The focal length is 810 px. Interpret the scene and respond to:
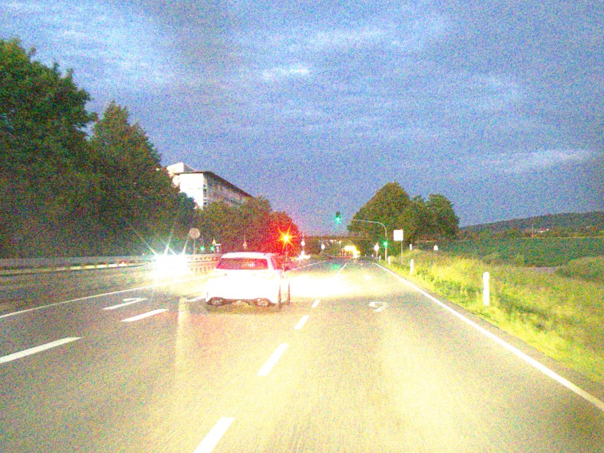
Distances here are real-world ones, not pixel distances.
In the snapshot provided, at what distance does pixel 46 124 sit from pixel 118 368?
145 feet

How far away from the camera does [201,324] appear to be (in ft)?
55.6

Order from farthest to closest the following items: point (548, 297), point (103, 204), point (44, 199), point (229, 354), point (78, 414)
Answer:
point (103, 204) > point (44, 199) > point (548, 297) > point (229, 354) > point (78, 414)

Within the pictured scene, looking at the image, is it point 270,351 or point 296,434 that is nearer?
point 296,434

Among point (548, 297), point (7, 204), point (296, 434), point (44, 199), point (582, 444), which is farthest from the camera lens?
point (44, 199)

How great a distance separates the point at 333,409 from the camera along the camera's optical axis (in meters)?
7.93

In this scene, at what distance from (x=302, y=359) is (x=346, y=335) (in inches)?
137

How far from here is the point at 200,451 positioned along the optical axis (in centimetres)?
625

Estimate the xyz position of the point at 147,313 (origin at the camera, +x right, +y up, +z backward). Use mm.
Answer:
(-3673, -1978, -19841)

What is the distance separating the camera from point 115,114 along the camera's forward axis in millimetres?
75274

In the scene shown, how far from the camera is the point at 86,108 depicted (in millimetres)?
56108

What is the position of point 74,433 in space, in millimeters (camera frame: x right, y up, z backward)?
(-1863, -1625, -6855)

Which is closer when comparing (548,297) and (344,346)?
(344,346)

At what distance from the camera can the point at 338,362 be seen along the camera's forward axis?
1111 cm

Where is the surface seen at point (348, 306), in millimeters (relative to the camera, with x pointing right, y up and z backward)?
(1270, -2089, -22123)

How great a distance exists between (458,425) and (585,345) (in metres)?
6.73

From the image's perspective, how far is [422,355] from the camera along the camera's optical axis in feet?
39.0

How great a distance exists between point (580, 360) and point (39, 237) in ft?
162

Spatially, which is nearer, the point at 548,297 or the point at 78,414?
the point at 78,414

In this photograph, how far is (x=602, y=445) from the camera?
6.34m

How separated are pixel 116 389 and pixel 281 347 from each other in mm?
4207

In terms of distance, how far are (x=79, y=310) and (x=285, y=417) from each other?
14.0 m

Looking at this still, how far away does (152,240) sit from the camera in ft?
263
